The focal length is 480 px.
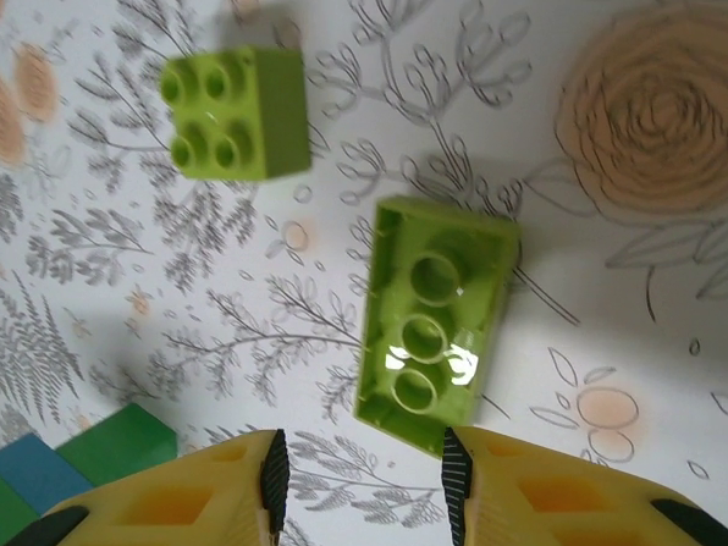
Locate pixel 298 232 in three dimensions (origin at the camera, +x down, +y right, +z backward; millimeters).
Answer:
(-12, -20, -143)

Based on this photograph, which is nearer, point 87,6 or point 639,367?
point 639,367

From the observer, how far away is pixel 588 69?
0.09 m

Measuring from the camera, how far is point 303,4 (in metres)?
0.12

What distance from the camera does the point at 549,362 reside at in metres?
0.12

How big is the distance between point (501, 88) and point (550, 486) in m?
0.08

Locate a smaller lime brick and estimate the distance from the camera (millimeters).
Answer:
[235, 110], 115 millimeters

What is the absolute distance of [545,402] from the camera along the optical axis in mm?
119

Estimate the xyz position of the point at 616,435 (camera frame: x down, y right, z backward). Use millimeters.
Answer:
(38, 59, -112)

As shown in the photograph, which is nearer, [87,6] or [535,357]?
[535,357]

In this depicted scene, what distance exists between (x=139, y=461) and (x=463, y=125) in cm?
19.2

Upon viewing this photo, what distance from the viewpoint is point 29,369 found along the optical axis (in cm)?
28.8

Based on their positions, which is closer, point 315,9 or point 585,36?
point 585,36

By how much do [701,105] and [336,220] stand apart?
8.6 cm

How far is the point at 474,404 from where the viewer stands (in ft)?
0.41

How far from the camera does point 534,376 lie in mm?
118

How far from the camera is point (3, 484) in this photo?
182 millimetres
